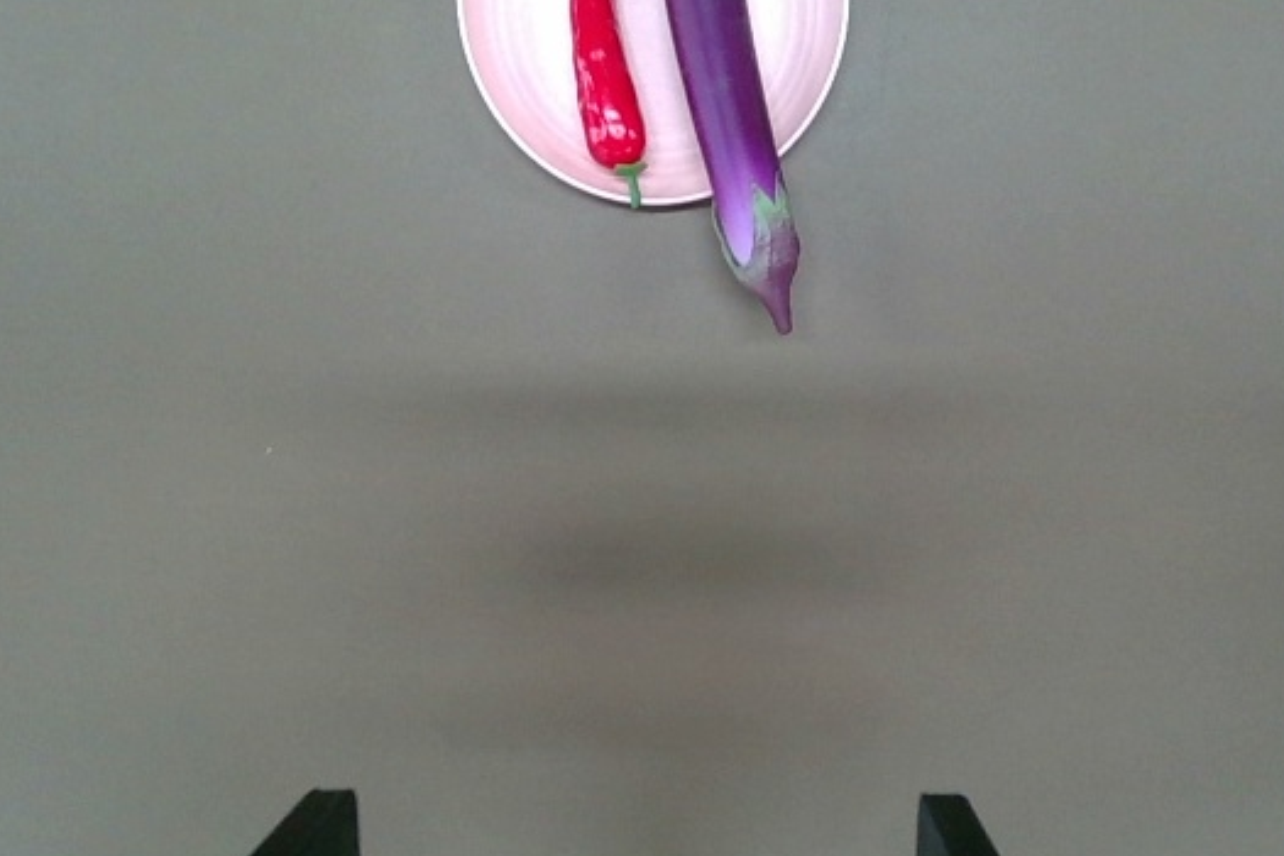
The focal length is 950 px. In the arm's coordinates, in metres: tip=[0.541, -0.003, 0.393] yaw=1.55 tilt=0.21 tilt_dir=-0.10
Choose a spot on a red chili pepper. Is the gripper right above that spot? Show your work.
Red chili pepper: at (605, 89)
Where the gripper would land: (693, 362)
Error right in the image ~ -0.041 m
Error up in the image ~ 0.146 m
Image right, in the arm's axes = (cos(yaw), sin(yaw)) = (cos(1.55), sin(1.55)) = (0.021, 1.000)
Image up, in the arm's axes = (-sin(yaw), cos(yaw)) = (-1.000, 0.021)
Move = error right * image right + error up * image up = -0.041 * (0.021, 1.000) + 0.146 * (-1.000, 0.021) = (-0.147, -0.038) m
Target = tip + move = (0.541, -0.003) + (-0.147, -0.038) = (0.394, -0.041) m
Length of the move = sqrt((-0.147)**2 + (-0.038)**2) = 0.152 m
Lined up (within 0.02 m)? 0.152 >= 0.02, so no
